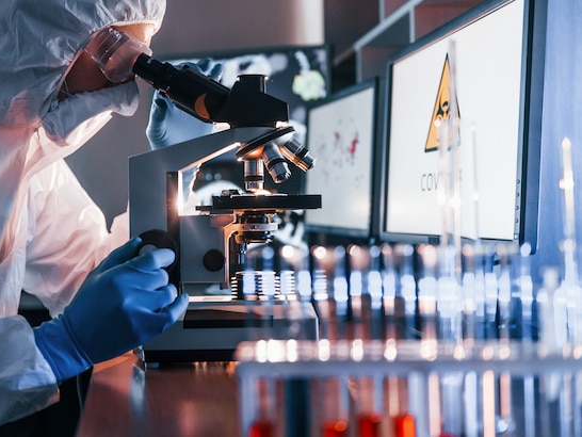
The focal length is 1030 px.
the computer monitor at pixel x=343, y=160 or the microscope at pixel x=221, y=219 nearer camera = microscope
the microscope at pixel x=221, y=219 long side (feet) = 1
